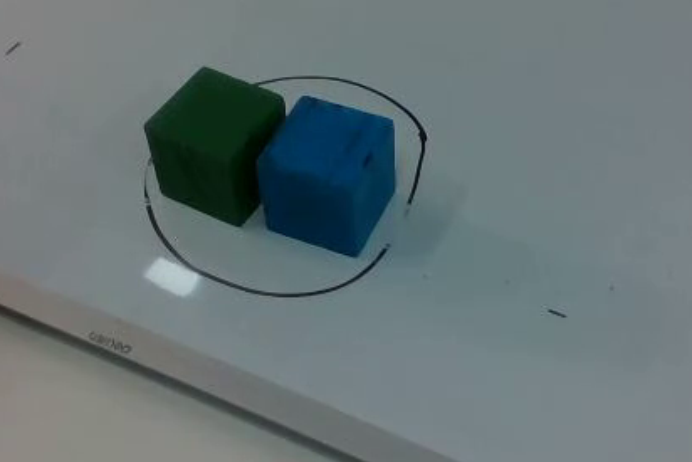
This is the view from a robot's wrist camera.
Input: Is the breadth of the green cube at (207, 136) smaller than 2 cm? Write 1 for yes and 0 for no.
Output: 0
Input: Could you estimate how far the green cube at (207, 136) is from the camera, in centimeters? Answer in a sentence.
Output: The estimated depth of the green cube at (207, 136) from the camera is 47.6 cm.
Input: Give me the direct distance from the blue cube at (326, 168) to the green cube at (207, 136). Answer in centimeters. Answer in a sentence.
Output: Taking depth into account, the blue cube at (326, 168) and the green cube at (207, 136) are 6.1 cm apart.
